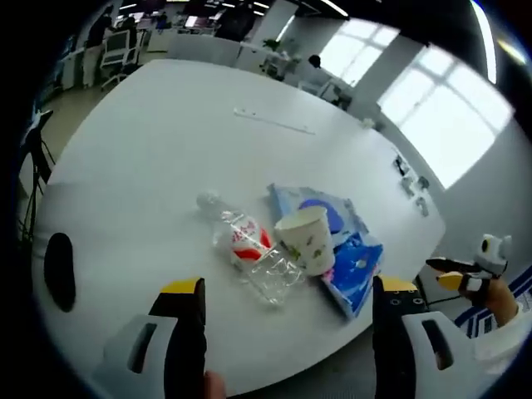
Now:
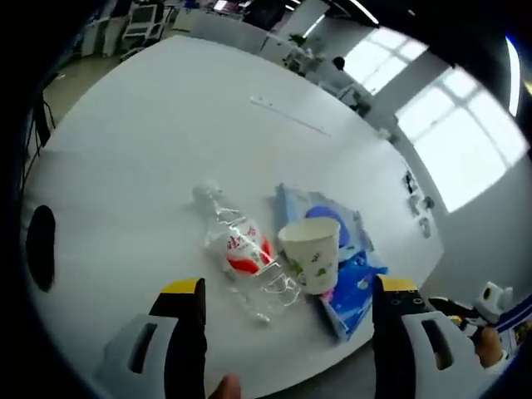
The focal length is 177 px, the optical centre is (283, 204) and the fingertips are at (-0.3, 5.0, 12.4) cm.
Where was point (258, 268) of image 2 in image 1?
[260, 255]
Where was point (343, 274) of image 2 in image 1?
[341, 256]
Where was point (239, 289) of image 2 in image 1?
[249, 279]
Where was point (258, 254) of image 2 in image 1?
[259, 244]
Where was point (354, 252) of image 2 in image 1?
[349, 235]
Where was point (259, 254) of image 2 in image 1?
[260, 244]
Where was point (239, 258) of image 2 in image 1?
[243, 248]
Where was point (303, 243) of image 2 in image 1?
[296, 230]
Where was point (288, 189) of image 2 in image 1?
[280, 188]
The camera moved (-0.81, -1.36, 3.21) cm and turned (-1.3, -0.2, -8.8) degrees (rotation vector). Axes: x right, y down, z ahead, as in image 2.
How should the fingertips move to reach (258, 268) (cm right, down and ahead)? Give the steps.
In image 1: (260, 255)
Lens distortion: too large to triangulate
Depth ≈ 15.7 cm
Right of the camera ≈ -2.4 cm
Down from the camera ≈ 6.0 cm
Offset = (right, down, depth) - fingertips = (-2.4, 6.0, 15.7) - (-0.3, 5.0, 12.4) = (-2.1, 1.0, 3.3) cm
Is that point where the fingertips would close? no
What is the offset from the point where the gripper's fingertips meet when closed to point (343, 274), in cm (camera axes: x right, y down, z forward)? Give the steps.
In image 1: (341, 256)
Lens distortion: too large to triangulate
Depth ≈ 24.3 cm
Right of the camera ≈ 9.1 cm
Down from the camera ≈ 10.6 cm
Offset = (right, down, depth) - fingertips = (9.1, 10.6, 24.3) - (-0.3, 5.0, 12.4) = (9.4, 5.6, 11.9) cm
Is that point where the fingertips would close? no
